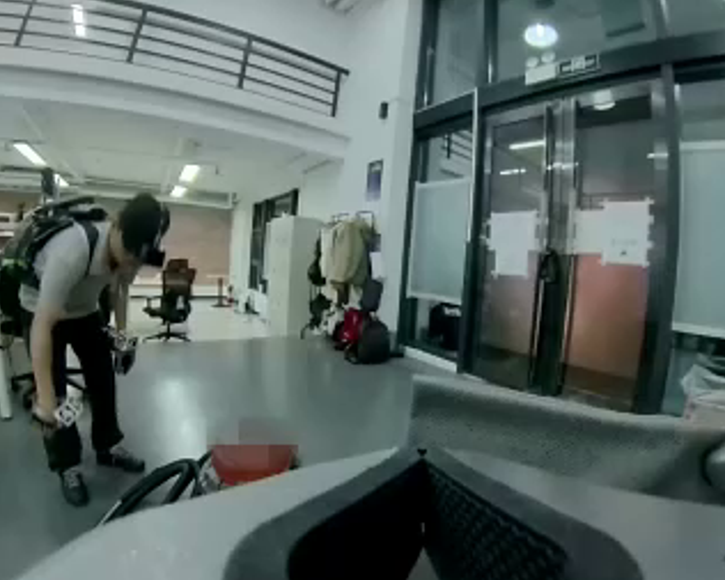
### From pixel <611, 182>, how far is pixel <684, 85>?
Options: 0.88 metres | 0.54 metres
0.88 metres

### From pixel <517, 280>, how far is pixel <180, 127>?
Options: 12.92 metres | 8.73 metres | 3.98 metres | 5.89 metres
3.98 metres

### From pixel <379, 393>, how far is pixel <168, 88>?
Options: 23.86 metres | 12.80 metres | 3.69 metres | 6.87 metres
3.69 metres

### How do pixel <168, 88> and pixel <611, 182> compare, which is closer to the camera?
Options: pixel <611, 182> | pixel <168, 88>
pixel <611, 182>

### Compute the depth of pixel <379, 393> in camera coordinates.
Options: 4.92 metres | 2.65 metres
2.65 metres

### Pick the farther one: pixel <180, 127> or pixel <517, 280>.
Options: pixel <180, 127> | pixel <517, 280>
pixel <180, 127>

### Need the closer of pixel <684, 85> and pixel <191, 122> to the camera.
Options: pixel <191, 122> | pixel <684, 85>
pixel <684, 85>

